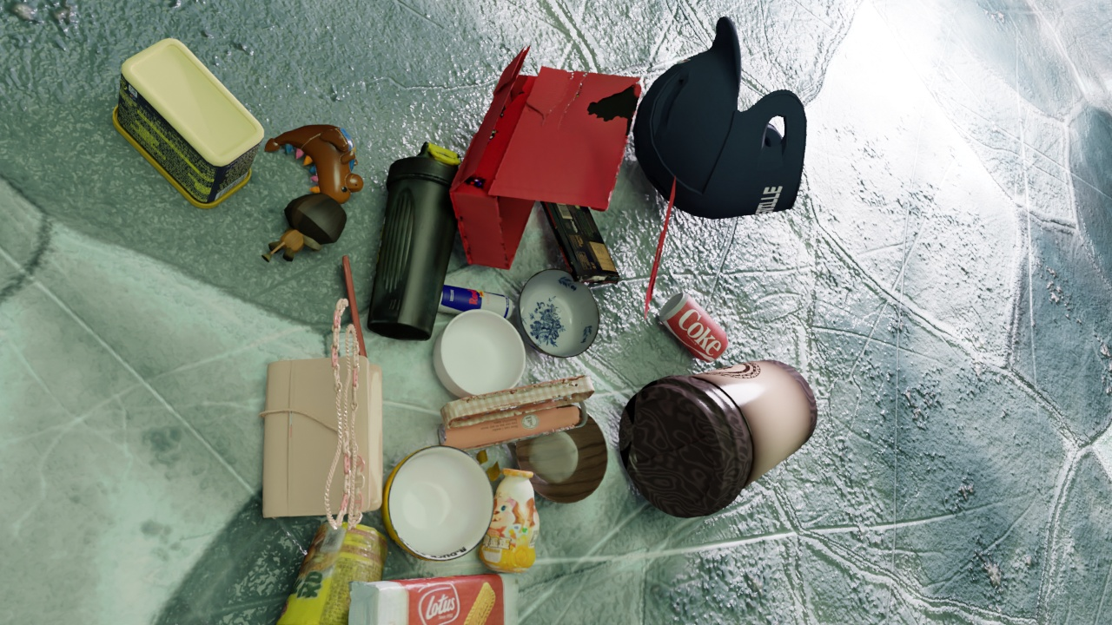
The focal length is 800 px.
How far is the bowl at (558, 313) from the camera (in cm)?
99.0
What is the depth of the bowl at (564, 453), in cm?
94.7
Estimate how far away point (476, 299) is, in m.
0.930
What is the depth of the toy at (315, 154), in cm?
89.4
